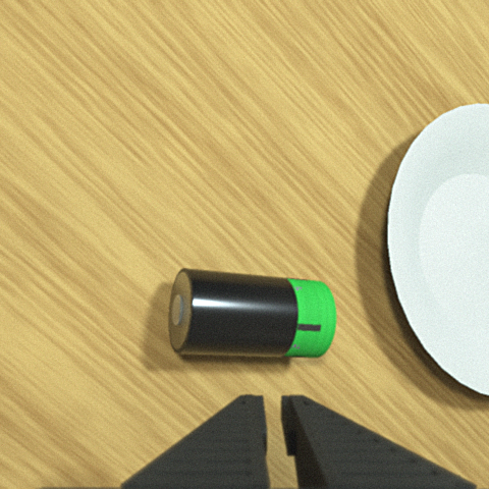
fingertips—the plate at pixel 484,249 distance (cm)? Number only. Answer: 20.1
What's the vertical misalignment between the gripper heading and the battery, seen in the wrist cam (cm)? Number only. Use signs: + is down. Answer: -0.2
Should the end effector go left or right so it's aligned with the spot at pixel 189,32? Answer: left
